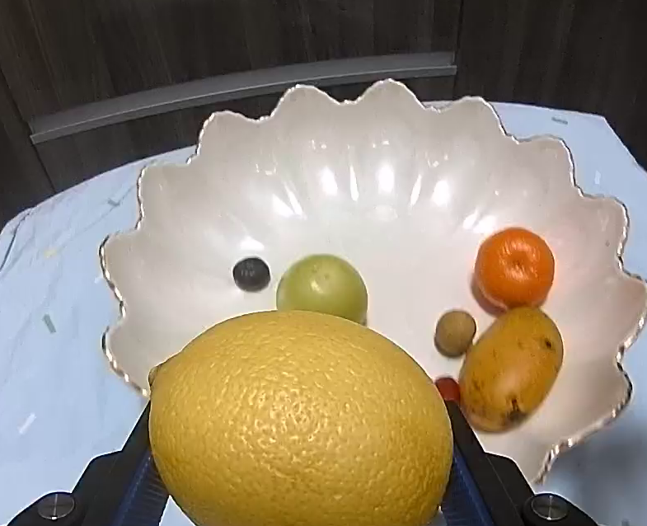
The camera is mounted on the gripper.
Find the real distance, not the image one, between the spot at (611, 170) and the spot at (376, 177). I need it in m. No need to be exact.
roughly 0.21 metres

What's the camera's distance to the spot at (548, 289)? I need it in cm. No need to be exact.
Its depth is about 27 centimetres.

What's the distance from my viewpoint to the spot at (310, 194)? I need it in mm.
Roughly 339 millimetres.

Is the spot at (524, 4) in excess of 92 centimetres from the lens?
Nope.

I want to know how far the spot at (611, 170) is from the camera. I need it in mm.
Depth: 367 millimetres.

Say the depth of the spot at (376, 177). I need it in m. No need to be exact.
The depth is 0.34 metres.

